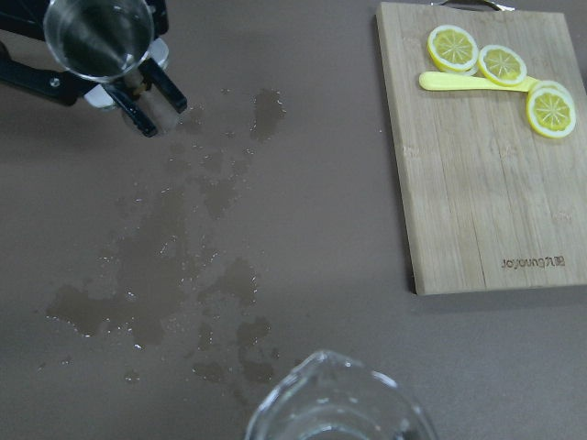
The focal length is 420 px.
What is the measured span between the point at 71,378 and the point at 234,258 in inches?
6.48

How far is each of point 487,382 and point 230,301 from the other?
0.25 m

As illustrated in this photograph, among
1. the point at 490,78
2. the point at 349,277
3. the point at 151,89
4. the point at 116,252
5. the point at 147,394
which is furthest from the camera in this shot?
the point at 490,78

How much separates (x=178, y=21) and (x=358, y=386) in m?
0.41

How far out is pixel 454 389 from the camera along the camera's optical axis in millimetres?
392

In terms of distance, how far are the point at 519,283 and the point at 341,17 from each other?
34.5 centimetres

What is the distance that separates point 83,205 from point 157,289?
0.10 metres

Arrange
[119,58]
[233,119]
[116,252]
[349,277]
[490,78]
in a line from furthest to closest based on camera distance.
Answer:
[490,78], [233,119], [349,277], [116,252], [119,58]

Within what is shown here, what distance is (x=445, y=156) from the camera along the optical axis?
1.433ft

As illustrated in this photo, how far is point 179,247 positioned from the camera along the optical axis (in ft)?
1.27

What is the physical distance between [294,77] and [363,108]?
3.20 inches

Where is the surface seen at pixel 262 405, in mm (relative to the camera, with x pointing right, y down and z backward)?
(-27, 159, -361)

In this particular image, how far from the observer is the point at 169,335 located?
1.201 ft

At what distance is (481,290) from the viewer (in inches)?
15.87

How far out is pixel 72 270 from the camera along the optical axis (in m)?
0.37

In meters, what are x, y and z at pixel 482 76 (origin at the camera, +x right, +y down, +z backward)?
(0.207, -0.157, -0.467)

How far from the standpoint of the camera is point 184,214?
397 millimetres

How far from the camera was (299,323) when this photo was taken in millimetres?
386

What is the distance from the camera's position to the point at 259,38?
0.46 metres

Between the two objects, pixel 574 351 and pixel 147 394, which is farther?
pixel 574 351

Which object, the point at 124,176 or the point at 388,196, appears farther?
the point at 388,196

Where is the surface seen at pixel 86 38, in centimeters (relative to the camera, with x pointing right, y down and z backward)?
(-10.0, -8.7, -20.3)

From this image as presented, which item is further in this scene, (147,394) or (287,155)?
(287,155)
